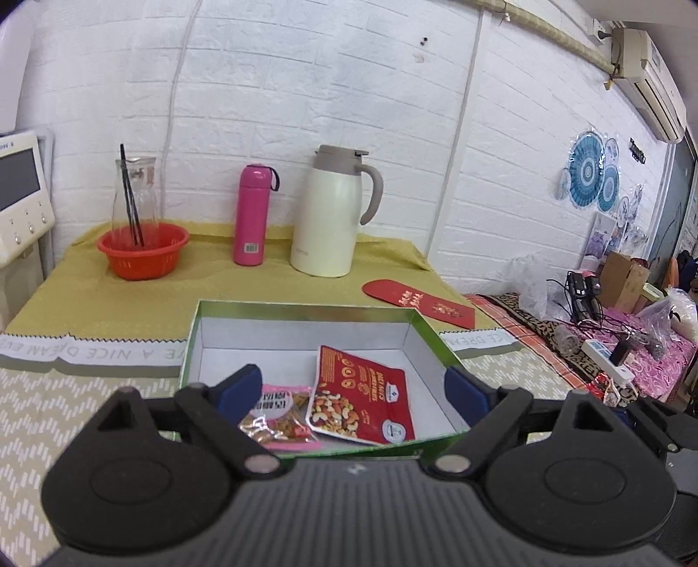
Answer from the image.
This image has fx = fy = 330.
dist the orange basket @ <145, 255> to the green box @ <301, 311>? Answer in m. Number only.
0.291

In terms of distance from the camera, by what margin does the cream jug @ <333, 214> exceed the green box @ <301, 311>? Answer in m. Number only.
0.227

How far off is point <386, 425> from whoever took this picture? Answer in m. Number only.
0.314

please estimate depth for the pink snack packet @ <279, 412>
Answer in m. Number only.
0.263

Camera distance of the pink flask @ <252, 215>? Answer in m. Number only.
0.594

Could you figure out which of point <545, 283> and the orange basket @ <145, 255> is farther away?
point <545, 283>

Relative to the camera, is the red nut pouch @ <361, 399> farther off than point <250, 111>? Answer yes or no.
no

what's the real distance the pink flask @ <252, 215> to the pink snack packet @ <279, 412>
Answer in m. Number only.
0.437

